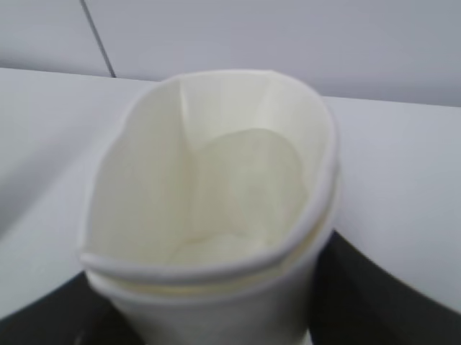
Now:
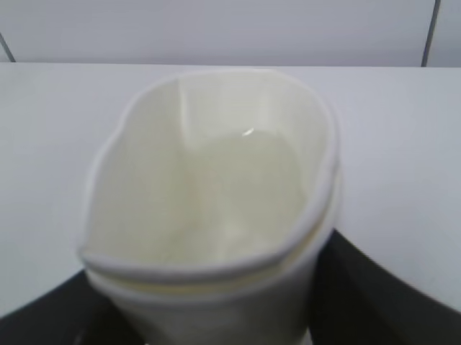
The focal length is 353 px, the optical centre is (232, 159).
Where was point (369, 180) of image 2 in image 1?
[447, 234]
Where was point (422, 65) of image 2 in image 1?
out of view
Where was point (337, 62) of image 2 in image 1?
[417, 97]
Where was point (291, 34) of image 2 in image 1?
[373, 69]
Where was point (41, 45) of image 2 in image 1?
[138, 64]
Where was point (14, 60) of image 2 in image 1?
[113, 74]
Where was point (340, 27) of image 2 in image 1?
[424, 67]
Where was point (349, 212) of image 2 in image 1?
[426, 265]
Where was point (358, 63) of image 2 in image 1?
[439, 100]
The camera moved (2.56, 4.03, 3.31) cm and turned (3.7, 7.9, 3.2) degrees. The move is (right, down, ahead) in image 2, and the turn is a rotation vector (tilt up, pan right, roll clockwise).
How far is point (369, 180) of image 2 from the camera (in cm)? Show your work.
In image 1: (447, 234)
Lens distortion: small
With the camera's turn undone = (447, 234) rotated by (-3.7, -7.9, -3.2) degrees = (392, 242)
Parallax in y = 242 - 180 = 62 px
Pixels from centre = 242 - 159 = 83 px
Depth = (focal length * move down - pixels from centre * move ahead) / parallax = (353 * 4.03 - 83 * 3.31) / 62 = (1422.59 - 274.73) / 62 = 1147.86 / 62 = 18.5 cm
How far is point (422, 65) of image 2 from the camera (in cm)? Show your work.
In image 1: out of view, so can't triangulate
Estimated depth ≈ 28.3 cm
